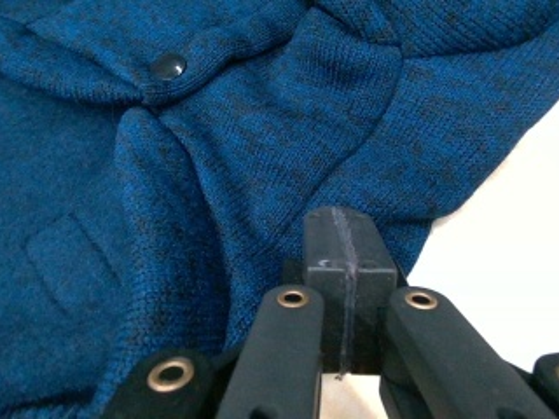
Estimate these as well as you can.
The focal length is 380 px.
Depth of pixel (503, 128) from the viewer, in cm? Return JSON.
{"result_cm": 10}

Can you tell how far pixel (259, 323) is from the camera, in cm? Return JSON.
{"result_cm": 6}

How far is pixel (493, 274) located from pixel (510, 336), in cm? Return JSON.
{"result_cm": 2}

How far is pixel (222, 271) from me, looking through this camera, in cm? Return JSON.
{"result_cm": 10}

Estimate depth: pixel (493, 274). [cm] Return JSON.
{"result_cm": 11}

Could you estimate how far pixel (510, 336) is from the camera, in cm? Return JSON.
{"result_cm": 10}

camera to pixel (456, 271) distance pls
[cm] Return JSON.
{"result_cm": 10}

